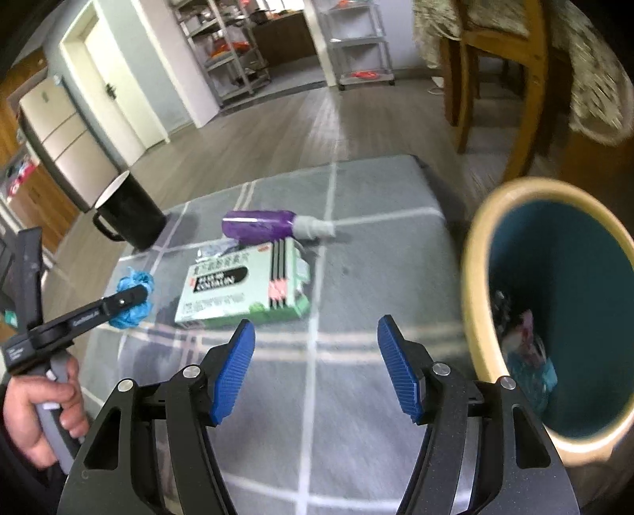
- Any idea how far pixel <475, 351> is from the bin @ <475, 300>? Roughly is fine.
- 31 millimeters
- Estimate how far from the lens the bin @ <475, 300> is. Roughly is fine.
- 128 millimeters or so.
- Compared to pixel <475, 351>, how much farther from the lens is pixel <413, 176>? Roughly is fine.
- Around 137 millimeters, I think.
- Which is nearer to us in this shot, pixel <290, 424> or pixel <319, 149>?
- That's pixel <290, 424>.
